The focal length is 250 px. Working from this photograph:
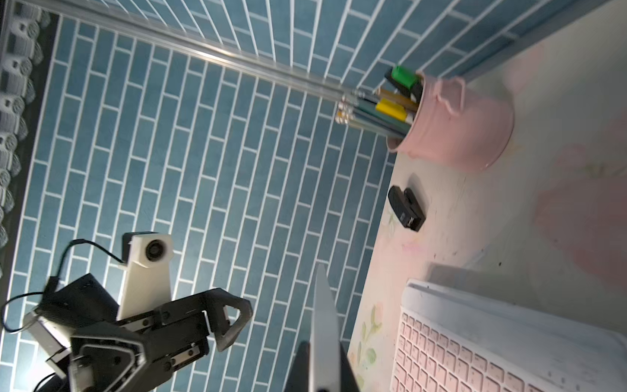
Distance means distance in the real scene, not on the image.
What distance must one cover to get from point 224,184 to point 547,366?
616 mm

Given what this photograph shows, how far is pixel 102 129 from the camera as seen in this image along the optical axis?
1.951ft

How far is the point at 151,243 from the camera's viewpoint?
0.250 m

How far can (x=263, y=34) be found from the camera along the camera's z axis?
1.627ft

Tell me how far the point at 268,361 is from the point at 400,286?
0.441m

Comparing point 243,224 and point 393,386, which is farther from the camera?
point 243,224

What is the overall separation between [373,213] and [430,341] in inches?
15.57

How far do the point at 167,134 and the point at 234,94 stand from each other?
0.184 metres

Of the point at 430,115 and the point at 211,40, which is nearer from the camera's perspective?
the point at 430,115

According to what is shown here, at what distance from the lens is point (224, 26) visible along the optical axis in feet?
1.658

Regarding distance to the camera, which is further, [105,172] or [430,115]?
[105,172]

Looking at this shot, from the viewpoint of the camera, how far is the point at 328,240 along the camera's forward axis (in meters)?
0.664

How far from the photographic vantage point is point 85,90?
0.588m

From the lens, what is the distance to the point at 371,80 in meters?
0.554

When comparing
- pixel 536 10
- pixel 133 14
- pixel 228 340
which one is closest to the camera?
pixel 228 340

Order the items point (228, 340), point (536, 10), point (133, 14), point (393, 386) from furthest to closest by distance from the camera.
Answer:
point (133, 14), point (393, 386), point (536, 10), point (228, 340)

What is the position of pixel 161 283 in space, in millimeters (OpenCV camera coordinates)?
(-157, 85, 258)

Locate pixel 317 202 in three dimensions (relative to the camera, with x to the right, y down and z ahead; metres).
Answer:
(0.012, 0.019, 0.658)

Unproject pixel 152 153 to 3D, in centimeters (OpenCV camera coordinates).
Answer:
(-38.6, -9.4, 60.9)

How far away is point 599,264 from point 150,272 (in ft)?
1.251

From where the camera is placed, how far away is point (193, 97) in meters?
0.614

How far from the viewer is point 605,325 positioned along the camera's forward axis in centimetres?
16.8

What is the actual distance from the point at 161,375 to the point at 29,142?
0.668 meters
